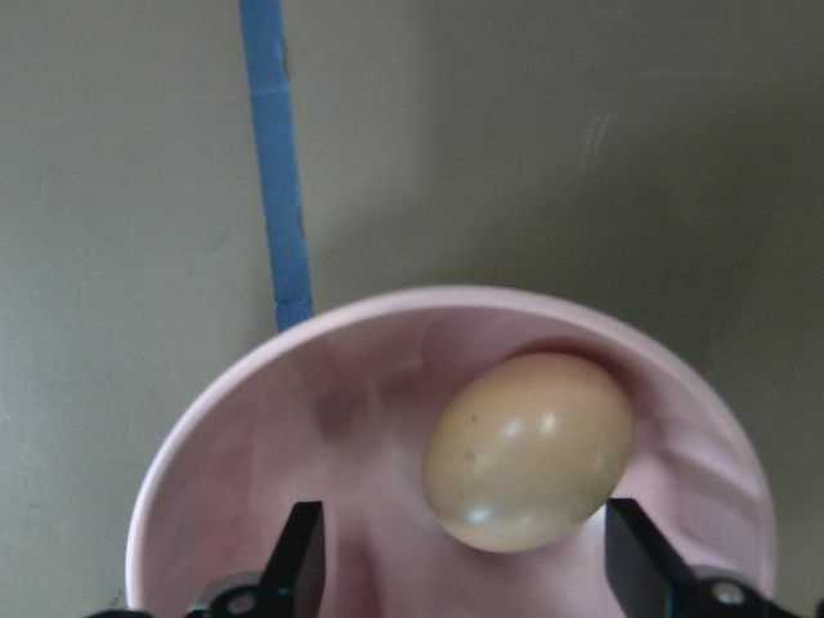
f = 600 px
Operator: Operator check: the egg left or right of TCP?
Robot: right
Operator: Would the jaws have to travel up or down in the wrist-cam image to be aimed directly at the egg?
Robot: up
